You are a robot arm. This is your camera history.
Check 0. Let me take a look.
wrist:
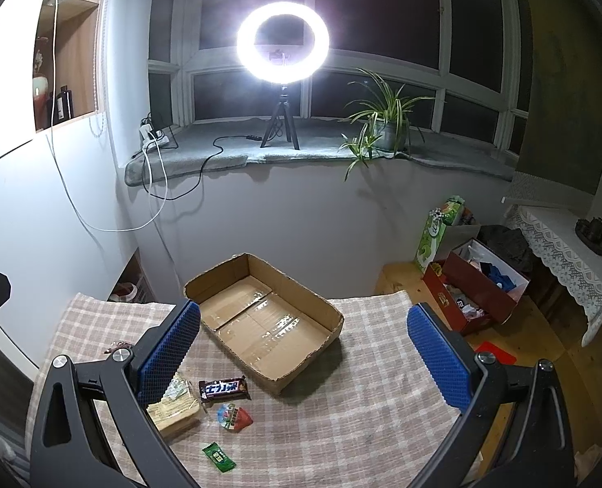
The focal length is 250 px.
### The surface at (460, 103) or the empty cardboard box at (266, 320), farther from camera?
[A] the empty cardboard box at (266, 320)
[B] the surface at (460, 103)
[B] the surface at (460, 103)

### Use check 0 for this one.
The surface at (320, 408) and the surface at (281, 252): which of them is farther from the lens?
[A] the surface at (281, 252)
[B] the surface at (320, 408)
[A] the surface at (281, 252)

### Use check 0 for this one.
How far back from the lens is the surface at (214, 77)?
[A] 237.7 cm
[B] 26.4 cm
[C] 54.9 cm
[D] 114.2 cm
[D] 114.2 cm

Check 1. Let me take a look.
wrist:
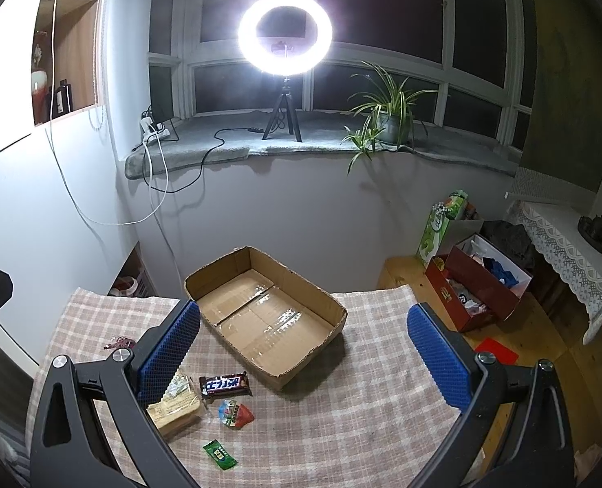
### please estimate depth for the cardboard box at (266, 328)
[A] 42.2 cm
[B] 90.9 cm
[A] 42.2 cm

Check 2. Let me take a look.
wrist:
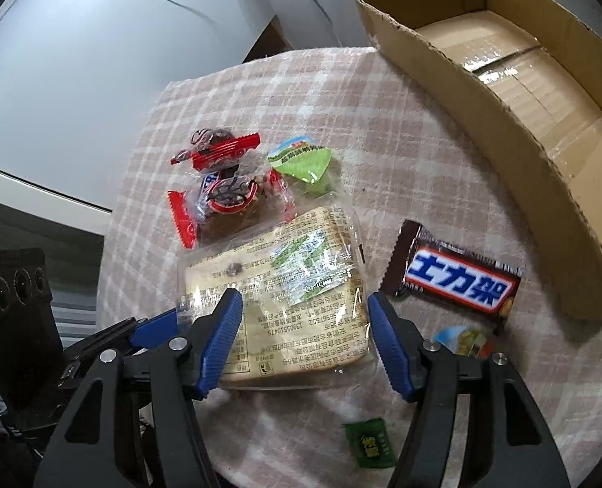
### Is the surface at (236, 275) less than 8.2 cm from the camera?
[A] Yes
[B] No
[B] No

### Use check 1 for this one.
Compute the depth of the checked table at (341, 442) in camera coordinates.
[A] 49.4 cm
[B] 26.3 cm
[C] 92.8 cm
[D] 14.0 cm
[B] 26.3 cm

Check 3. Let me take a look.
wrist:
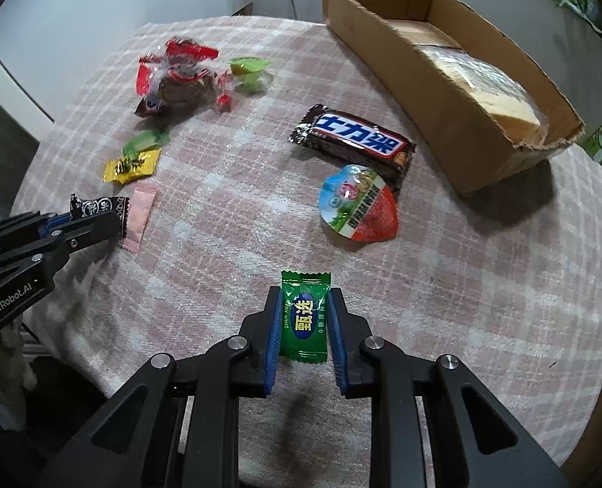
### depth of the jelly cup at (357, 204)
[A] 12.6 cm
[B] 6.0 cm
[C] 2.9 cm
[A] 12.6 cm

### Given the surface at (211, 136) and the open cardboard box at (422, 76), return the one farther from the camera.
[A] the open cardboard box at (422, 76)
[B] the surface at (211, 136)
[B] the surface at (211, 136)

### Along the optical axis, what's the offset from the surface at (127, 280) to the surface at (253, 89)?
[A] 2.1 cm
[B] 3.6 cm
[B] 3.6 cm

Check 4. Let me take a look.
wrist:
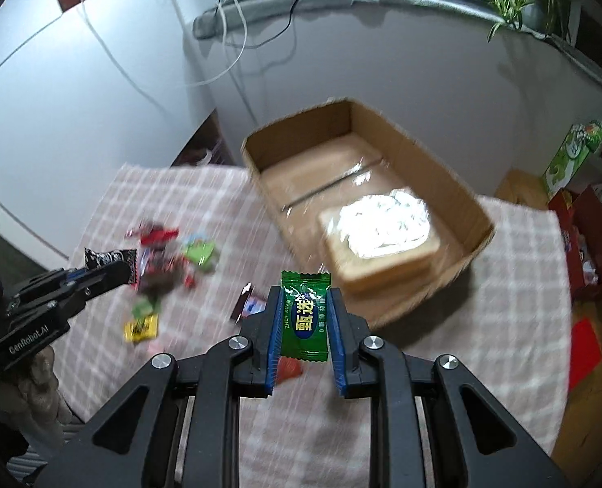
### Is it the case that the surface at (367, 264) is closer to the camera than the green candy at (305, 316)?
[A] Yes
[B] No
[B] No

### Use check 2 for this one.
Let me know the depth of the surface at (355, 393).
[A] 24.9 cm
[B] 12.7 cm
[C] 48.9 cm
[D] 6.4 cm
[B] 12.7 cm

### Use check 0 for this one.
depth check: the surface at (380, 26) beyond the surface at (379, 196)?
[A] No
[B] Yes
[B] Yes

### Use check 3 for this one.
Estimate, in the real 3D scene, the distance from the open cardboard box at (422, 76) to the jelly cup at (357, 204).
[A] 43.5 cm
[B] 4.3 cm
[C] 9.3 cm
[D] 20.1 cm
[C] 9.3 cm

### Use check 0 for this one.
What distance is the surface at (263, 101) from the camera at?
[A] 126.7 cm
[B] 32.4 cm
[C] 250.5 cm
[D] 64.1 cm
[A] 126.7 cm

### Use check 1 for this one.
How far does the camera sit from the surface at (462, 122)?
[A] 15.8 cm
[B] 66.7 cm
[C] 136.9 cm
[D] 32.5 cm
[C] 136.9 cm

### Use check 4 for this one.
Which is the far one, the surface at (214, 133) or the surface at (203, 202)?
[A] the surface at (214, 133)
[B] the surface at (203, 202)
[A] the surface at (214, 133)

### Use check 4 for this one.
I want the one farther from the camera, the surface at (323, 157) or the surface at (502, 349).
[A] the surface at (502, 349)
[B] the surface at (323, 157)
[B] the surface at (323, 157)

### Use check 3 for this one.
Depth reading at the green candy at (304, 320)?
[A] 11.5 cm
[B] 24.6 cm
[A] 11.5 cm

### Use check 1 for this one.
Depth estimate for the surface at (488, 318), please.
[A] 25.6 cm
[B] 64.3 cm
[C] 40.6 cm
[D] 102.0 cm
[B] 64.3 cm

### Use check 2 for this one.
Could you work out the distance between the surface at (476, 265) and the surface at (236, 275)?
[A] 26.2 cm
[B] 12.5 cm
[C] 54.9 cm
[B] 12.5 cm

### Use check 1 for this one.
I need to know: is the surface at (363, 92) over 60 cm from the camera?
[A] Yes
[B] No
[A] Yes

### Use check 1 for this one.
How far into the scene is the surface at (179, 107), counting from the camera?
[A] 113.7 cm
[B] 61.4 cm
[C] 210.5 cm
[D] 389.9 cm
[A] 113.7 cm

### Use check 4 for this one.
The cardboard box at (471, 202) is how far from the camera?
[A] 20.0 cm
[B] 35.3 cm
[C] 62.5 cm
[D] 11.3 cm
[A] 20.0 cm

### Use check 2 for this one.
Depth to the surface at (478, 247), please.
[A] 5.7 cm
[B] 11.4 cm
[B] 11.4 cm

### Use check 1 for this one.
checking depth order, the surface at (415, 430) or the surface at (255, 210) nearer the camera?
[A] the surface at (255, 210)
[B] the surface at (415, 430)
[B] the surface at (415, 430)

